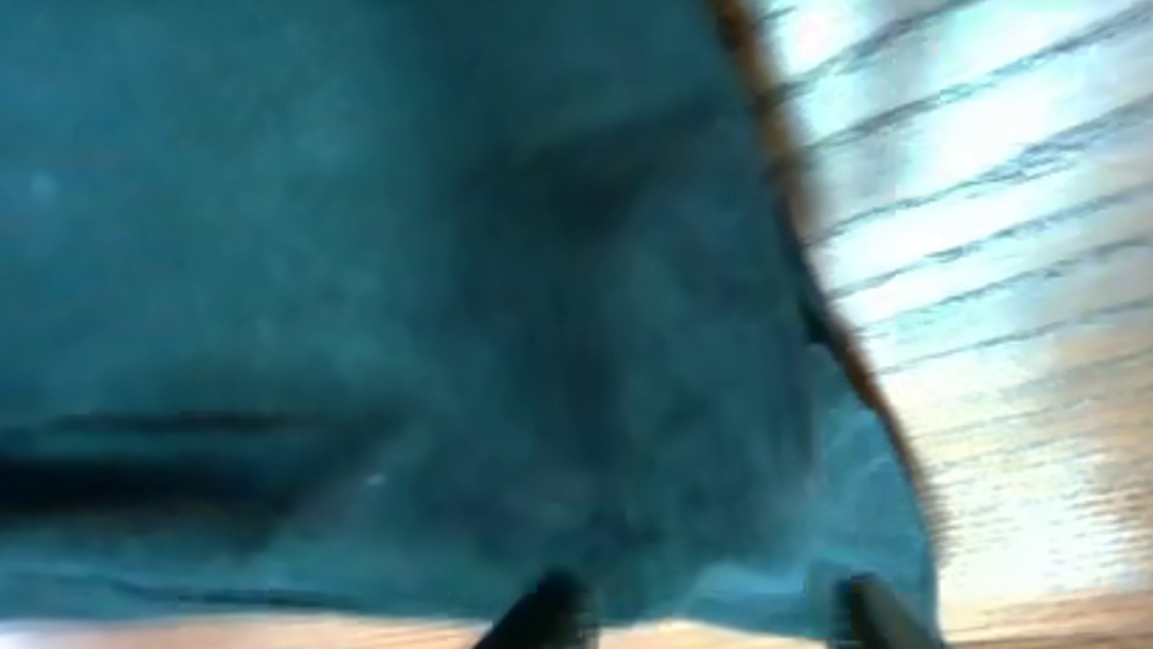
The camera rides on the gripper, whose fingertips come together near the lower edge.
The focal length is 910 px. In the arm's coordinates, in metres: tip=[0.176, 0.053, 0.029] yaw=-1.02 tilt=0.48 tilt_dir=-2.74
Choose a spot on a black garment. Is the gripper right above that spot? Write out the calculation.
Black garment: at (314, 331)
Spot straight below the gripper: (733, 314)
Offset right in the image ≈ -0.051 m
Offset up in the image ≈ 0.005 m
Image right, in the arm's axes = (cos(yaw), sin(yaw)) = (cos(-1.02), sin(-1.02)) = (0.523, -0.852)
Image up, in the arm's axes = (-sin(yaw), cos(yaw)) = (0.852, 0.523)
Move = offset right × image right + offset up × image up = -0.051 × (0.523, -0.852) + 0.005 × (0.852, 0.523) = (-0.022, 0.046) m
New position = tip + move = (0.176, 0.053) + (-0.022, 0.046) = (0.154, 0.099) m
Distance to move = √((-0.022)² + 0.046²) = 0.051 m
Lined up (within 0.02 m)? 0.051 ≥ 0.02, so no
